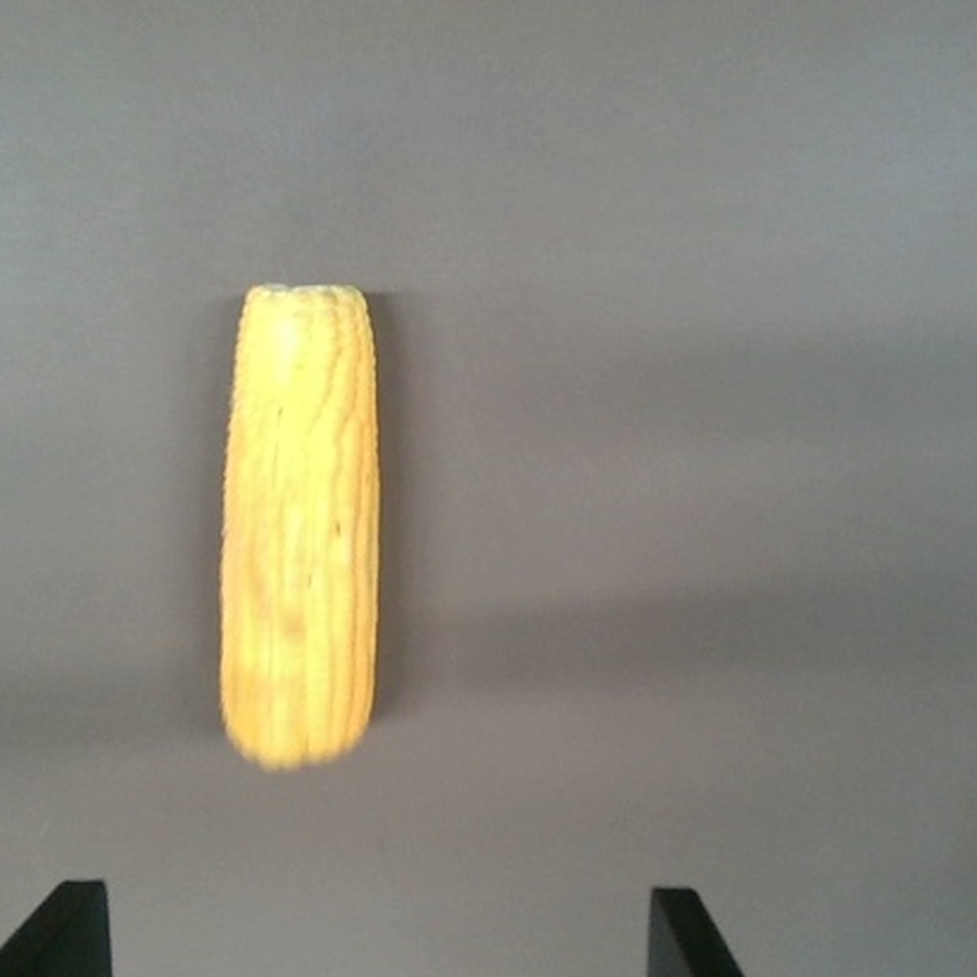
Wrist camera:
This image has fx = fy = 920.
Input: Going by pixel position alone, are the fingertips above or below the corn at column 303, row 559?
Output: below
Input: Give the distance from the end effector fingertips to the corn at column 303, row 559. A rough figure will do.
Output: 14 centimetres
